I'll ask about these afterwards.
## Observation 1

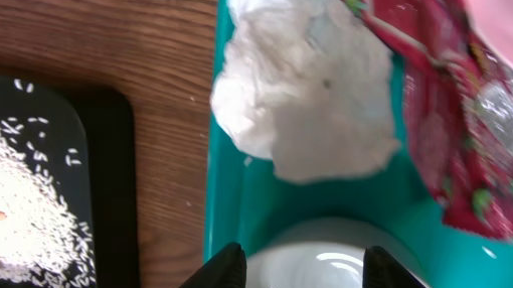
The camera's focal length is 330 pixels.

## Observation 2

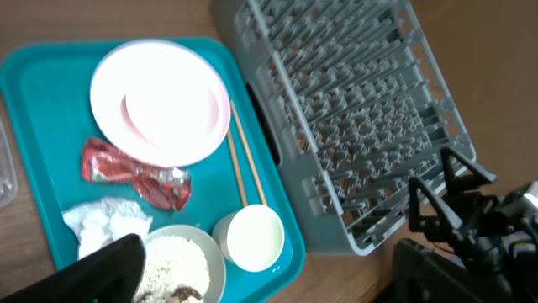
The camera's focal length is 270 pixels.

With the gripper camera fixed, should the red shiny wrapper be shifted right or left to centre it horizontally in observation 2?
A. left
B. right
B

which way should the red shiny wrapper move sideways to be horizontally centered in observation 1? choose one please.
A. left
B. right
A

